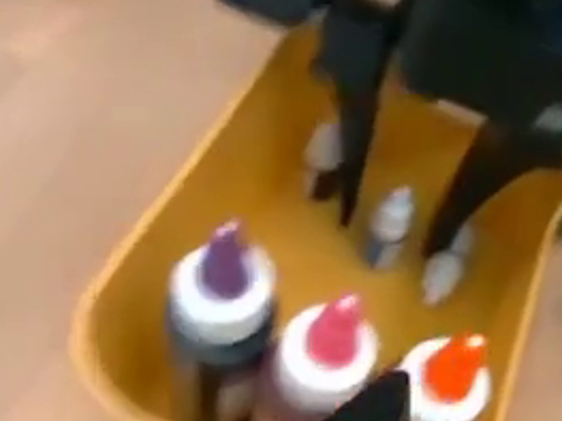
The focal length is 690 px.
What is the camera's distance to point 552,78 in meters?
0.196

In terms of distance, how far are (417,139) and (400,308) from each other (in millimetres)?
85

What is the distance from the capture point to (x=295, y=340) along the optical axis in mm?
197

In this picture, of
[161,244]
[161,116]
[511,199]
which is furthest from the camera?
[161,116]

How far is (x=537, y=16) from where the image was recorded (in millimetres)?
196

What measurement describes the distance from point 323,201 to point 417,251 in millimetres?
53

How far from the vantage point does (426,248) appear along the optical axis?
1.047 ft

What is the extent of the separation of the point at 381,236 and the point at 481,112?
115mm

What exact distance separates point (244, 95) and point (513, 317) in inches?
5.52

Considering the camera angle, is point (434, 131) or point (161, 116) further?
point (161, 116)

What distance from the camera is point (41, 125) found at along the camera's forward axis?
1.186 feet

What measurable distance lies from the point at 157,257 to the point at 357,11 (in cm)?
11.5

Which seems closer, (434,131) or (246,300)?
(246,300)

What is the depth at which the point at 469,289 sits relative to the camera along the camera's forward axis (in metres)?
0.327

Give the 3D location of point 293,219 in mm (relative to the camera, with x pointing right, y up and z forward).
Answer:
(8, -5, 342)

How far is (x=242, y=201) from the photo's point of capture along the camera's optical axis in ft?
1.017

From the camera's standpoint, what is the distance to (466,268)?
0.330 metres

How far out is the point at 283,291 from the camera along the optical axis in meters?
0.317

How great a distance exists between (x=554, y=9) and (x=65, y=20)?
28.5 cm

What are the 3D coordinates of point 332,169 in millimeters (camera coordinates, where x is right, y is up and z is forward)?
(25, 19, 332)

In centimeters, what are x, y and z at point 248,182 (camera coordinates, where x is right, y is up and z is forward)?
(-1.2, 1.1, 31.2)

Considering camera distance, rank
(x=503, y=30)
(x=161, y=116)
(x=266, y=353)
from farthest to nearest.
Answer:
(x=161, y=116)
(x=266, y=353)
(x=503, y=30)

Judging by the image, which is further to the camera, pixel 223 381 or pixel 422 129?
pixel 422 129
